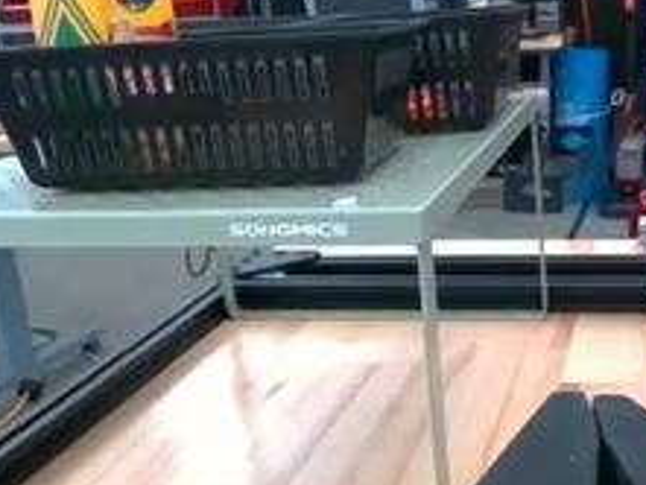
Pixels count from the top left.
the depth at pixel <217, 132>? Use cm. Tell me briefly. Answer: Pixel <217, 132> appears at a camera distance of 35.6 cm.
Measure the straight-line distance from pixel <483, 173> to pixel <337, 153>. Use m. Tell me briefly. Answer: A straight line from pixel <483, 173> to pixel <337, 153> would be 0.076 m long.
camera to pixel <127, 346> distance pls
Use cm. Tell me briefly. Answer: In camera coordinates, pixel <127, 346> has a depth of 60.8 cm.
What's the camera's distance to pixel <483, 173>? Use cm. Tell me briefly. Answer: Pixel <483, 173> is at a depth of 39.4 cm.
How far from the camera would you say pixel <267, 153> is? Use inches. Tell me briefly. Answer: The camera sees pixel <267, 153> at a depth of 13.9 in.
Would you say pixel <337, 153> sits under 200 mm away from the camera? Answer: No.
